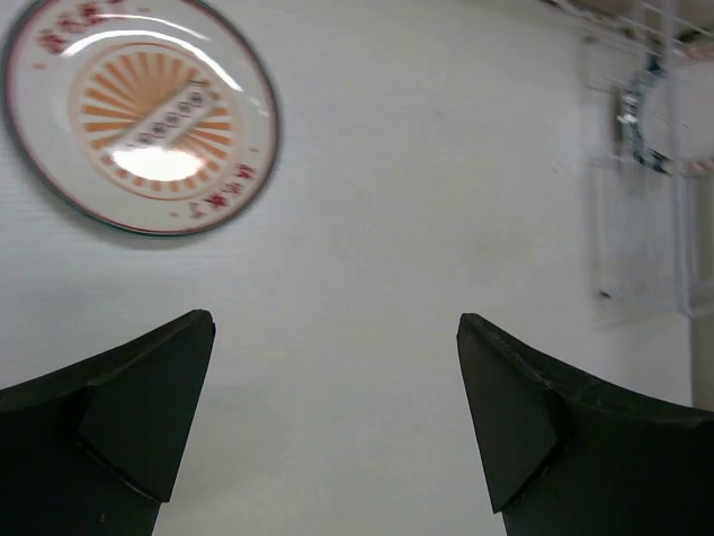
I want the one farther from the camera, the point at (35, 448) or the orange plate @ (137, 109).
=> orange plate @ (137, 109)
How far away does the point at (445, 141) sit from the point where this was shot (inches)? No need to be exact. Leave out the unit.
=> 19
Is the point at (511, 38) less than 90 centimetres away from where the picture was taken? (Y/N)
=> Y
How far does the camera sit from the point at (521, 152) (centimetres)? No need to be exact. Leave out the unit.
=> 55
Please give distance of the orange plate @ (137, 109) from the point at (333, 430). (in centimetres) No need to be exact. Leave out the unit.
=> 31
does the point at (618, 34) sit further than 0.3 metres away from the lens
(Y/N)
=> Y
